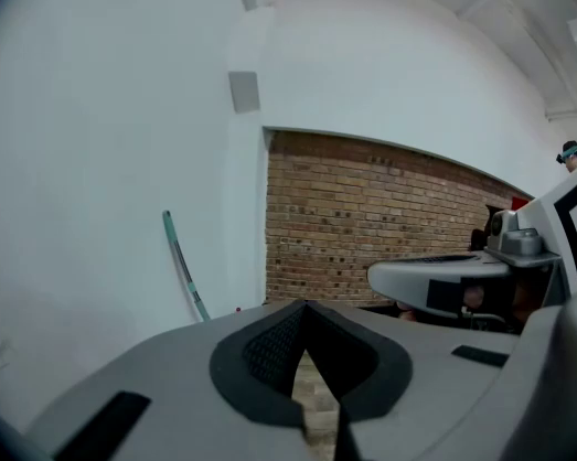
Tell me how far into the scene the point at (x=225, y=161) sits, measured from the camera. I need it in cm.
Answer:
Estimated at 80.6 cm.
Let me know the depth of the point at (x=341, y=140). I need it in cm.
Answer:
Close to 95.1 cm.
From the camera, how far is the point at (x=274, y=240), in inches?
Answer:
46.6 in, roughly.
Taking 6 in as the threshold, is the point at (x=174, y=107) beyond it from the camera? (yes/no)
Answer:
Yes.
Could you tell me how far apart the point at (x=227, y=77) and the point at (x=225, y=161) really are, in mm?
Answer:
roughly 423 mm
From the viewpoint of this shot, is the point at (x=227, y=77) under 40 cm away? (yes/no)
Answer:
No.
